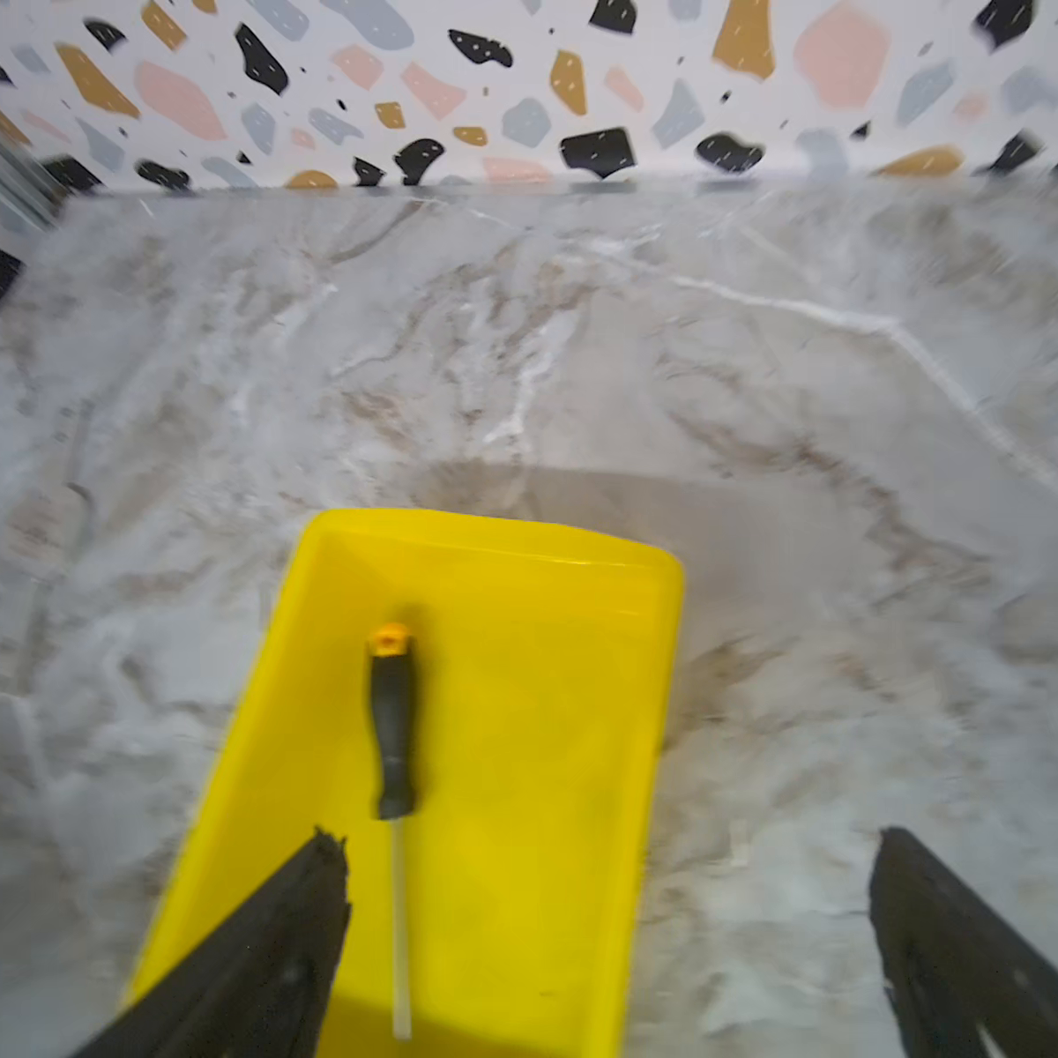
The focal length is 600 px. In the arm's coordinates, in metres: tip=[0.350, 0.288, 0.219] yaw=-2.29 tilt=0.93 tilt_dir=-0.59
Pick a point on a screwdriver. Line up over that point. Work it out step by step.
Screwdriver: pixel (391, 641)
Going straight down, the gripper lands at: (679, 842)
Offset right in the image ~ -0.142 m
Offset up in the image ~ 0.089 m
Image right, in the arm's axes = (cos(yaw), sin(yaw)) = (cos(-2.29), sin(-2.29)) = (-0.659, -0.752)
Image up, in the arm's axes = (-sin(yaw), cos(yaw)) = (0.752, -0.659)
Move = offset right * image right + offset up * image up = -0.142 * (-0.659, -0.752) + 0.089 * (0.752, -0.659) = (0.161, 0.048) m
Target = tip + move = (0.350, 0.288) + (0.161, 0.048) = (0.511, 0.336) m
Distance to move = sqrt(0.161**2 + 0.048**2) = 0.168 m
Lined up before moving (within 0.02 m)? 0.168 >= 0.02, so no
